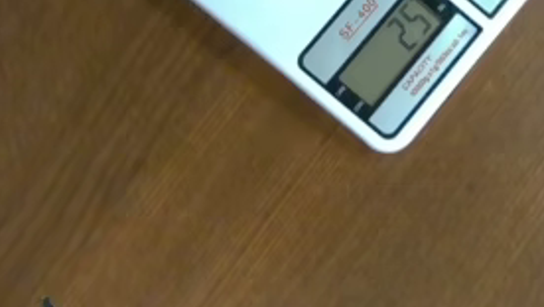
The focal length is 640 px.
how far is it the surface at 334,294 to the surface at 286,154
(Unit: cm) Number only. 6.8
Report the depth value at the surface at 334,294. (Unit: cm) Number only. 29.6
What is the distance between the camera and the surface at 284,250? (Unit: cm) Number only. 30.1
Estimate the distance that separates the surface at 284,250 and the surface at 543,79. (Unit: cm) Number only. 14.7
